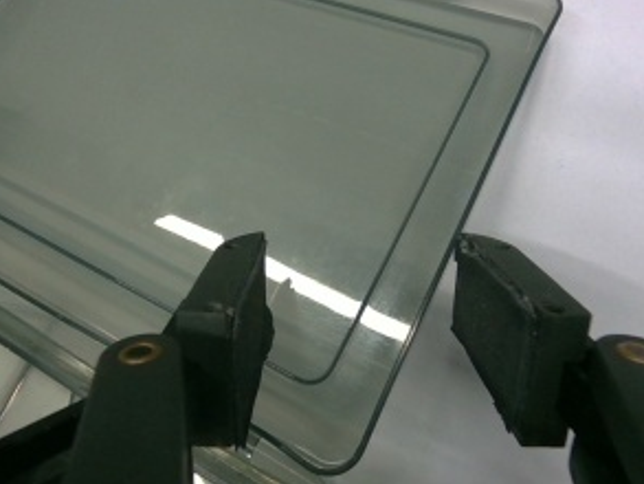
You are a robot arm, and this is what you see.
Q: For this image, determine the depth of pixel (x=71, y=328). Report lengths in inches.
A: 5.5 in
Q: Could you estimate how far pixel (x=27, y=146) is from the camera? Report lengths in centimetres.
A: 16.0 cm
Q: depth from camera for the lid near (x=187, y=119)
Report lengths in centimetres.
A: 15.3 cm
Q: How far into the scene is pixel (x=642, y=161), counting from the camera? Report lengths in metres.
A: 0.124 m
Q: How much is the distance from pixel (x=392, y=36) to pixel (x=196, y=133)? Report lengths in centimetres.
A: 6.8 cm
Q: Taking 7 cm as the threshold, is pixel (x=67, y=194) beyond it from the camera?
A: yep
